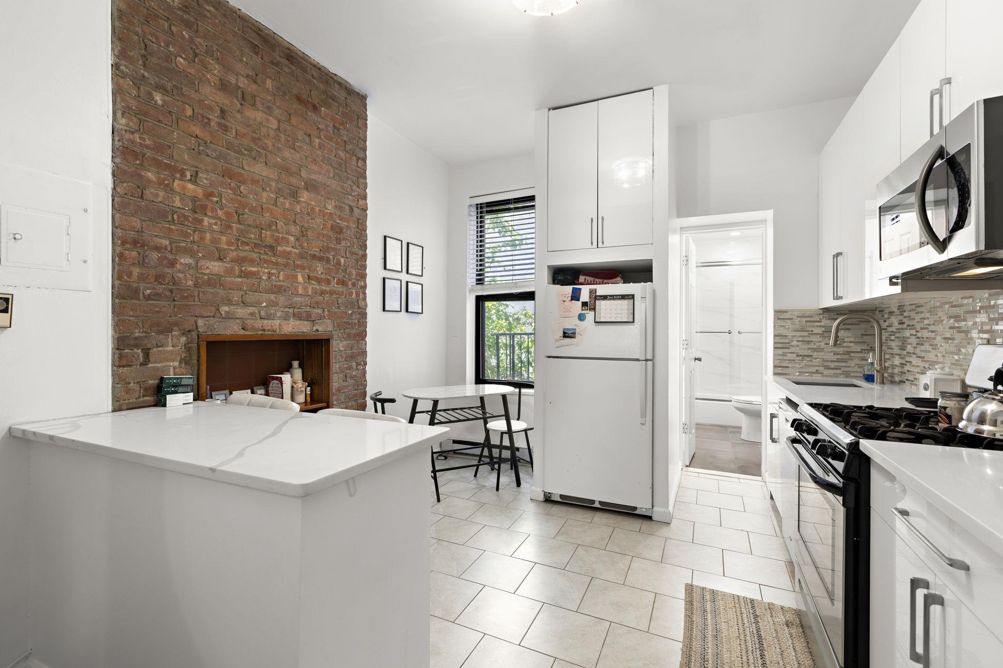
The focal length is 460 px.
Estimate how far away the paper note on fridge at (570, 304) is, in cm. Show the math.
Opposite edges: (568, 287), (568, 317)
True size ≈ 20.7 cm
Size in pixels = 317 - 287 = 30 px
Depth = focal length * true size / size in pixels = 460 * 20.7 / 30 = 317.4 cm
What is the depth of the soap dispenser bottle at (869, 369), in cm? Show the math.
Opposite edges: (871, 352), (871, 383)
True size ≈ 20.2 cm
Size in pixels = 383 - 352 = 31 px
Depth = focal length * true size / size in pixels = 460 * 20.2 / 31 = 299.7 cm
